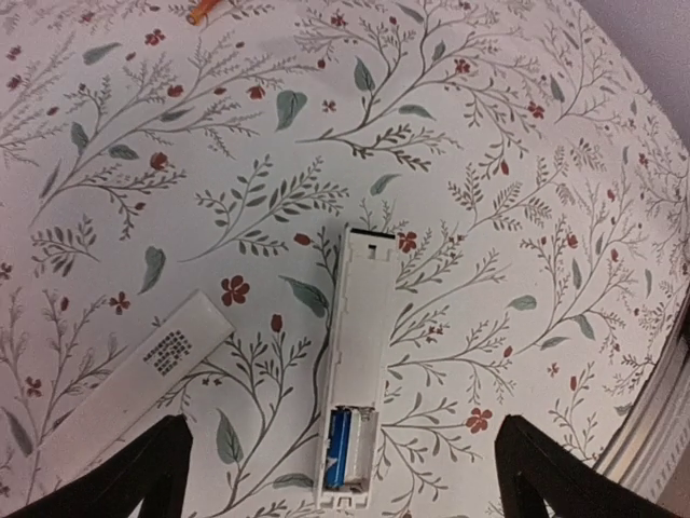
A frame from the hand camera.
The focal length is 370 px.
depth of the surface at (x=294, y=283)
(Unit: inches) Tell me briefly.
In this image, the depth of the surface at (x=294, y=283) is roughly 8.0 inches.
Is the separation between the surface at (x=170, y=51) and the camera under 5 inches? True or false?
False.
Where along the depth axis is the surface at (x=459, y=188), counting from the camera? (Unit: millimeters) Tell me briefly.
The range from the camera to the surface at (x=459, y=188) is 236 millimeters.
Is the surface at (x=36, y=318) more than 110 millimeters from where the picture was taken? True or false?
True.
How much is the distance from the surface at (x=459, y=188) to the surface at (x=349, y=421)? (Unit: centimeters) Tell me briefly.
The distance from the surface at (x=459, y=188) to the surface at (x=349, y=421) is 16.2 centimeters.
